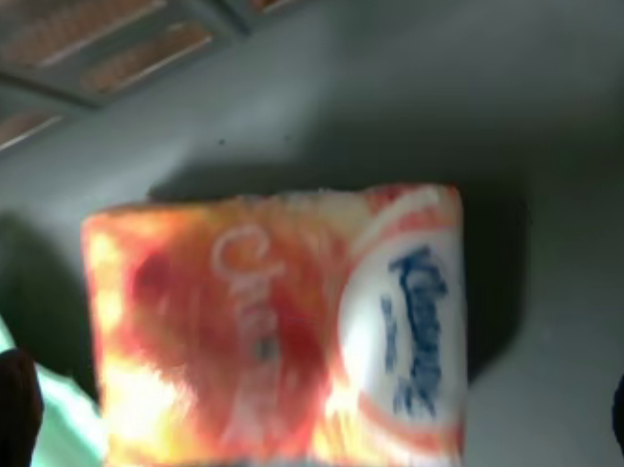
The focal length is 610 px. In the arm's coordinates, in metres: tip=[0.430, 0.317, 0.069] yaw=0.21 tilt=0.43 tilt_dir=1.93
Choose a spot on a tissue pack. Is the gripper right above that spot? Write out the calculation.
Tissue pack: at (280, 324)
Where the gripper would land: (323, 355)
Gap right in the picture ≈ -0.008 m
Gap up in the picture ≈ 0.005 m
Picture right, in the arm's axes = (cos(yaw), sin(yaw)) = (cos(0.21), sin(0.21)) = (0.978, 0.208)
Picture up, in the arm's axes = (-sin(yaw), cos(yaw)) = (-0.208, 0.978)
Move = gap right · picture right + gap up · picture up = -0.008 · (0.978, 0.208) + 0.005 · (-0.208, 0.978) = (-0.009, 0.003) m
Goal = tip + move = (0.430, 0.317) + (-0.009, 0.003) = (0.421, 0.320) m
Distance to move = √((-0.009)² + 0.003²) = 0.009 m
Lined up (within 0.02 m)? 0.009 < 0.02, so yes
